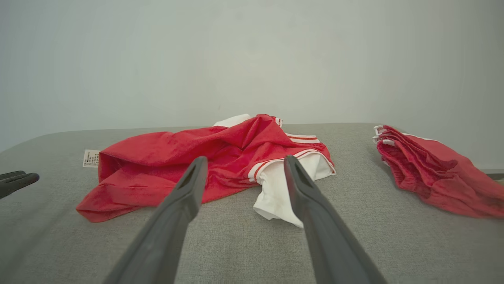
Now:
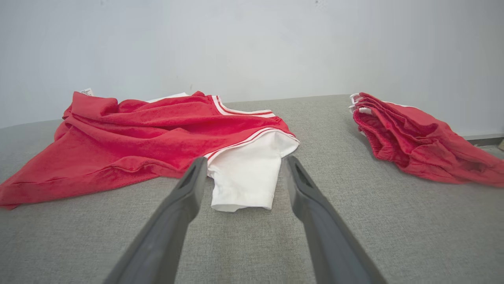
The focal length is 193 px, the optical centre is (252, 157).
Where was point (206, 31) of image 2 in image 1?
[239, 60]
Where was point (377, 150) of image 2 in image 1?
[400, 181]
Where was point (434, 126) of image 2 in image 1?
[454, 162]
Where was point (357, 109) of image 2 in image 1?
[381, 140]
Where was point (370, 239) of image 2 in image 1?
[393, 263]
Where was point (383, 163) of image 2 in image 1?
[405, 193]
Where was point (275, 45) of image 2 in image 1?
[301, 74]
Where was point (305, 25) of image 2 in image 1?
[330, 57]
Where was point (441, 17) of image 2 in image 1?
[464, 53]
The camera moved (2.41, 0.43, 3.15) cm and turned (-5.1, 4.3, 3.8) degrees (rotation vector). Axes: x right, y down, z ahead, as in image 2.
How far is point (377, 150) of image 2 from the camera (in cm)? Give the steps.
Same point in image 1: (400, 181)
Lens distortion: small
Corrected for the turn = (400, 181) rotated by (5.1, -4.3, -3.8) degrees = (378, 154)
Parallax in y = 154 − 150 = 4 px, too small to triangulate
Estimated depth ≈ 24.8 cm
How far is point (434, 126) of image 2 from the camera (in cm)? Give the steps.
Same point in image 1: (454, 162)
Lens distortion: too large to triangulate
Estimated depth ≈ 19.3 cm
